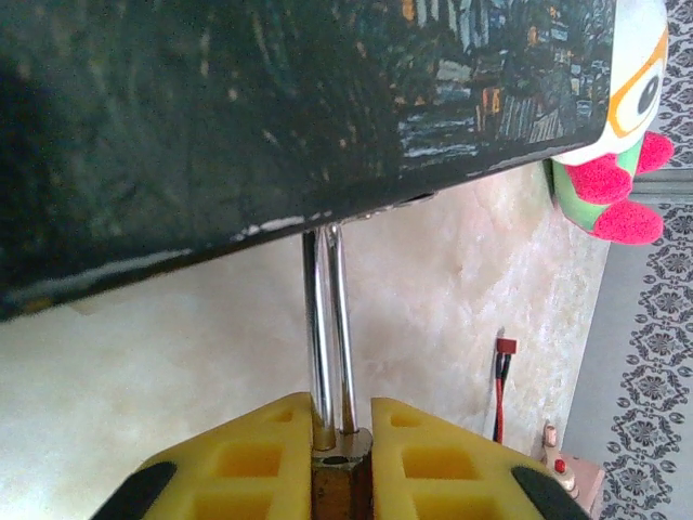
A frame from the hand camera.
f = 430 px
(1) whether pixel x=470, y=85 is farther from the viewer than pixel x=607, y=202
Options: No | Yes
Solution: No
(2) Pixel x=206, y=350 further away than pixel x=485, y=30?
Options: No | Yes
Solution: Yes
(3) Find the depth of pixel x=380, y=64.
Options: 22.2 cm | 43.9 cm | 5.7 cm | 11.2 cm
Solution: 5.7 cm
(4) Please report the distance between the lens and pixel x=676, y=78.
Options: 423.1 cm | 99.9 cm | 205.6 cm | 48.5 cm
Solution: 48.5 cm
